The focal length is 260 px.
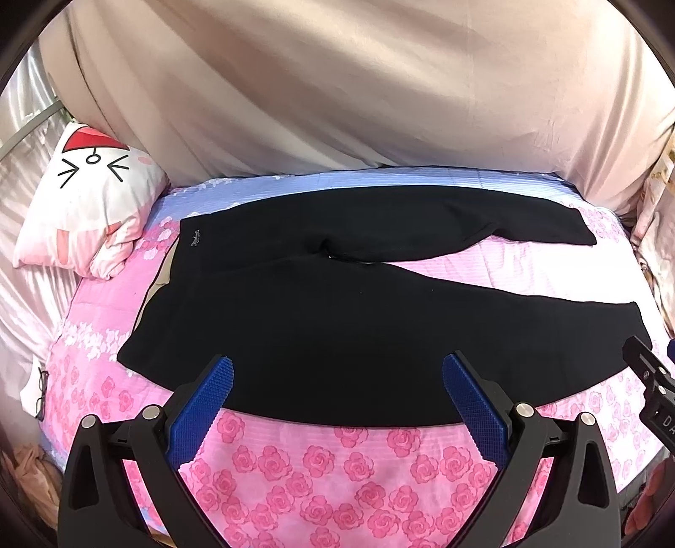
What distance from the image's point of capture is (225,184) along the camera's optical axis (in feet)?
1.828

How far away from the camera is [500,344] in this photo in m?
0.279

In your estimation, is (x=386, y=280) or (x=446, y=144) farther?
(x=446, y=144)

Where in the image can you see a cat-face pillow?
(89, 198)

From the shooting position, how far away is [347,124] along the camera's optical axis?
1.276 feet

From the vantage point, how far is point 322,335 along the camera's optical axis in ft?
1.011

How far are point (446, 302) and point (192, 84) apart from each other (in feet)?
1.819

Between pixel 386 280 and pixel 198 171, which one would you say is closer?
pixel 386 280

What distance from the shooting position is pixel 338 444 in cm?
23.8

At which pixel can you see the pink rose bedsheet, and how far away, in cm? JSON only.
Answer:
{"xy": [338, 464], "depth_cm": 22.4}

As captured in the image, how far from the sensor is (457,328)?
299 millimetres

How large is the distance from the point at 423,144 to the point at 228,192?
43.0 centimetres

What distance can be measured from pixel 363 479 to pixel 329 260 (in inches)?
11.03

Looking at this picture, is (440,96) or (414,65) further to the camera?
(440,96)

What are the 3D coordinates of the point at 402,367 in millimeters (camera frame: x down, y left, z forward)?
(95, -71, 278)

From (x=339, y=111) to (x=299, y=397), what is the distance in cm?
42.0

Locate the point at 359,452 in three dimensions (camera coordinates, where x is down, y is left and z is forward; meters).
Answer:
(0.177, -0.021, 0.231)

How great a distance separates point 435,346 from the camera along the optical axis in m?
0.288

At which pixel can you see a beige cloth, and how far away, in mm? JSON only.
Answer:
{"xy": [338, 93], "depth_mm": 320}

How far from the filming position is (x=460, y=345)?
286mm
